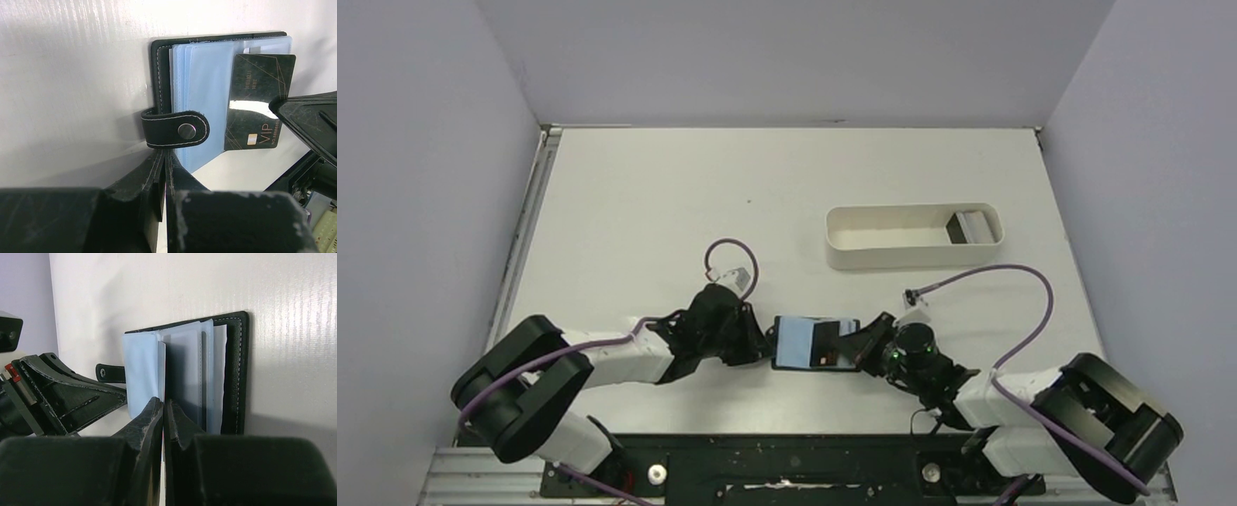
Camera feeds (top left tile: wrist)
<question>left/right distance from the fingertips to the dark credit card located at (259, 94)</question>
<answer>0.078 m right.</answer>
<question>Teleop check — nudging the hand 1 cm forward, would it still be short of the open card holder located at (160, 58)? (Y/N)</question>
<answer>Y.</answer>
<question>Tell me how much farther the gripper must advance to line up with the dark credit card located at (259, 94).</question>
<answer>Roughly 0.043 m.</answer>
